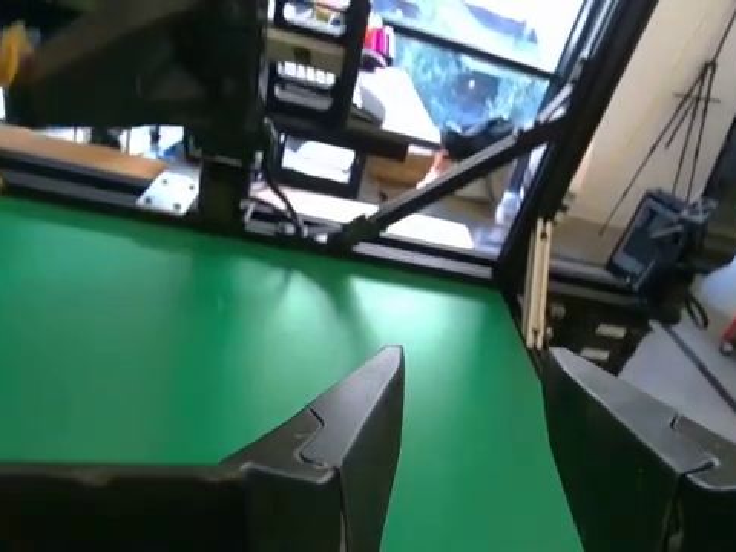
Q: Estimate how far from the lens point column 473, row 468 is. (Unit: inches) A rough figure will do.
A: 16
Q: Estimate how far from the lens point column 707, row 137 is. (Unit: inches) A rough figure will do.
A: 123
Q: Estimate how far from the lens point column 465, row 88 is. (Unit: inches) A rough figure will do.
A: 132
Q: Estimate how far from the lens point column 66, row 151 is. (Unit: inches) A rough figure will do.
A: 25
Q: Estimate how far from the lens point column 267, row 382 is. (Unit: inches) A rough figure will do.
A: 17
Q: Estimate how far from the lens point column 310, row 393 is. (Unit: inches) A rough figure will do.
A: 17
